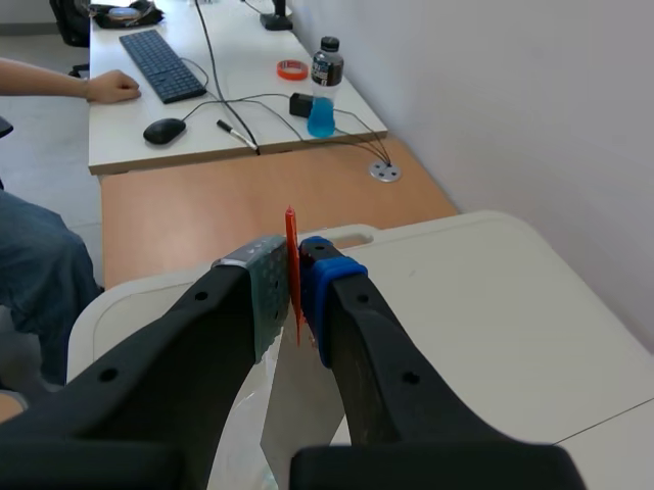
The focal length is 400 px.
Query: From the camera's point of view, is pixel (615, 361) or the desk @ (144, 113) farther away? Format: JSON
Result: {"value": "desk @ (144, 113)"}
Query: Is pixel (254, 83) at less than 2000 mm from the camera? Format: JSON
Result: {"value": true}
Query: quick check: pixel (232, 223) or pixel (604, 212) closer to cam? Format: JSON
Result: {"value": "pixel (604, 212)"}
